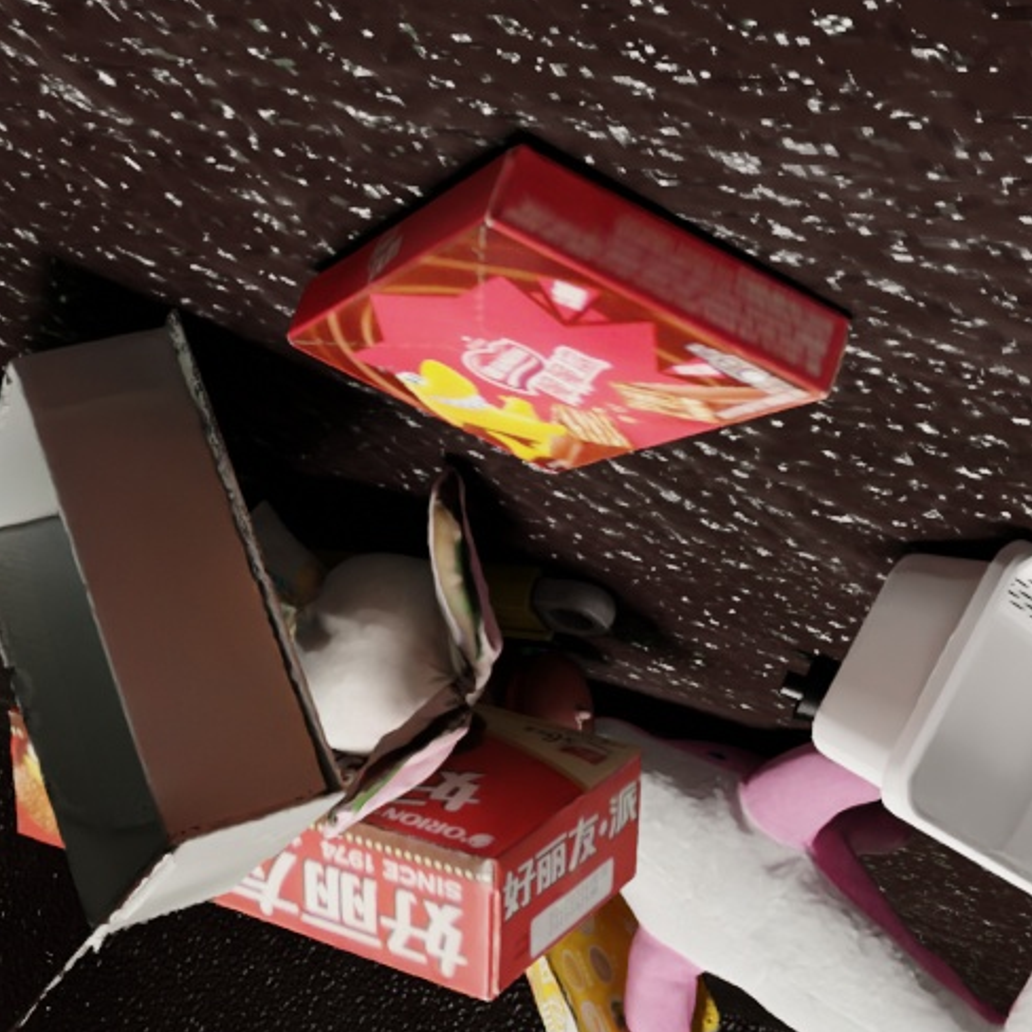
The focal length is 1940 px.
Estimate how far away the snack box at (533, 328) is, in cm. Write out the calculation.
Opposite edges: (420, 204), (815, 402)
Physical span ≈ 10.8 cm
Span in the image = √((815 - 420)² + (402 - 204)²) = 442 px
Distance from the camera = focal length · physical span / span in the image = 1940 · 10.8 / 442 = 47.4 cm
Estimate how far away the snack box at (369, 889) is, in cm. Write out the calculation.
Opposite edges: (19, 829), (636, 829)
Physical span ≈ 24.5 cm
Span in the image = 636 - 19 = 617 px
Distance from the camera = focal length · physical span / span in the image = 1940 · 24.5 / 617 = 77.0 cm
